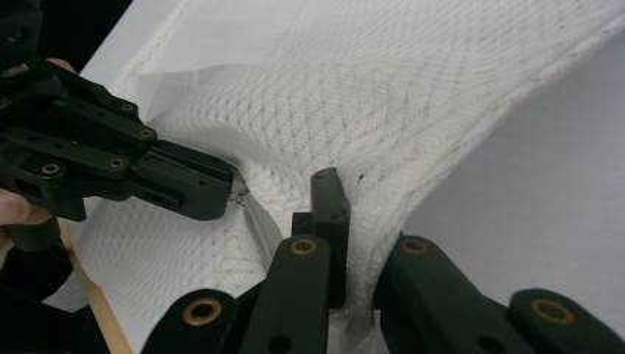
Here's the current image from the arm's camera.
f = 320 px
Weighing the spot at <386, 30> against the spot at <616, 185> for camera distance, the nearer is the spot at <616, 185>.
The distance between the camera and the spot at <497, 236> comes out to 117 mm.
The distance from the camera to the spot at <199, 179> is 129 mm.
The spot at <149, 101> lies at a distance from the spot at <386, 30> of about 211 mm.
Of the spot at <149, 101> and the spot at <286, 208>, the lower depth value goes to the spot at <286, 208>.
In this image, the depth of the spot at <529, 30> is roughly 120 mm.
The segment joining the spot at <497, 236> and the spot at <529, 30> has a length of 78 mm.
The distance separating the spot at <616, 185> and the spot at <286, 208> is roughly 117 mm.
